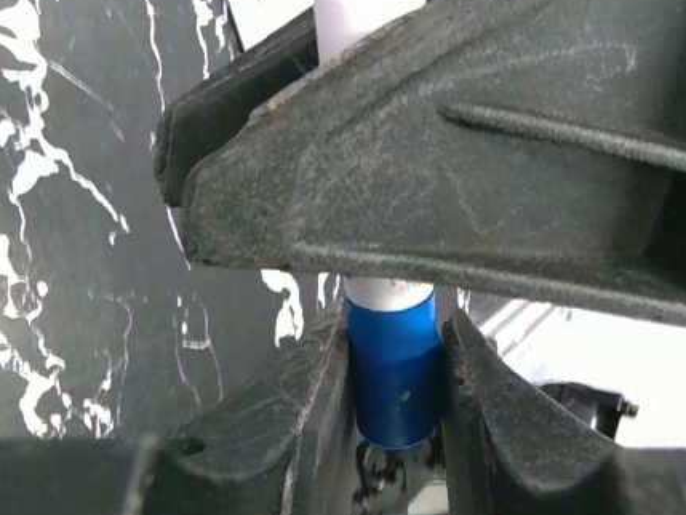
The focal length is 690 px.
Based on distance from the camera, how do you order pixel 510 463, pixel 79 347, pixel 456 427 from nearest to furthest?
1. pixel 510 463
2. pixel 456 427
3. pixel 79 347

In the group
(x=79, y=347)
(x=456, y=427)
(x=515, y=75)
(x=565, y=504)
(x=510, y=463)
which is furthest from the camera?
(x=79, y=347)

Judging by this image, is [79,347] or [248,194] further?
[79,347]

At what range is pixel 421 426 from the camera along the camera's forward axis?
13.0cm

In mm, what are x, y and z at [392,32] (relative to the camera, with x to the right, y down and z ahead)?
(6, -27, 82)

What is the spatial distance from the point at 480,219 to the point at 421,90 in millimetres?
21

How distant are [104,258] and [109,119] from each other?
5.7 cm

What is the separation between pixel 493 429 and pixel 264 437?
0.027 metres

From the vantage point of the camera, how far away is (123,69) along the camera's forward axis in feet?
0.961

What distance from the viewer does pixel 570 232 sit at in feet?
0.336

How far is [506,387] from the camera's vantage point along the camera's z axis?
3.86 inches

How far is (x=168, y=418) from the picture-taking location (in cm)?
32.9

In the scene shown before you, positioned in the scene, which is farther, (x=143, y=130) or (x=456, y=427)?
(x=143, y=130)

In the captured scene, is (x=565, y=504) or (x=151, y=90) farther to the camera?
(x=151, y=90)

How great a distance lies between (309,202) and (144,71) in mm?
240

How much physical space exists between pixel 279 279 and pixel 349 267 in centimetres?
29.1

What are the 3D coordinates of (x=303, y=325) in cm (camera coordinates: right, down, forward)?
(-2.2, 3.8, 39.9)

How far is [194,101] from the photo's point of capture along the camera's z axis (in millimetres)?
96

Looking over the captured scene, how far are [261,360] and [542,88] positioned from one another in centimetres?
30.4

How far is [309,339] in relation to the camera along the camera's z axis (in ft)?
0.412

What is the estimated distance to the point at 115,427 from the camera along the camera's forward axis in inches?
12.11

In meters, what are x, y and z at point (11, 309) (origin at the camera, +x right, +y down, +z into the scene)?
(-0.121, 0.019, 0.266)

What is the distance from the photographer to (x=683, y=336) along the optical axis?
68.3 cm
